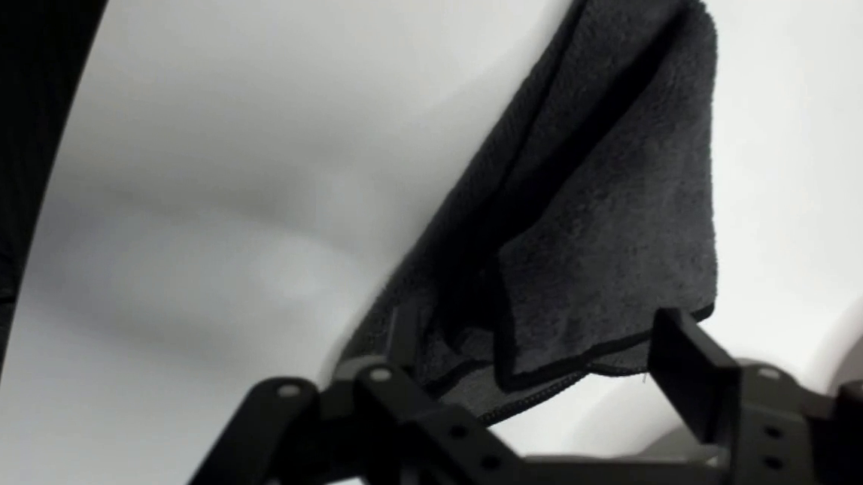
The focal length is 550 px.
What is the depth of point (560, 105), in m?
0.209
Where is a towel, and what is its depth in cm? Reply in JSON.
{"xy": [564, 245], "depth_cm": 18.9}
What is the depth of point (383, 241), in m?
0.220
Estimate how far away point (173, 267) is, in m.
0.202
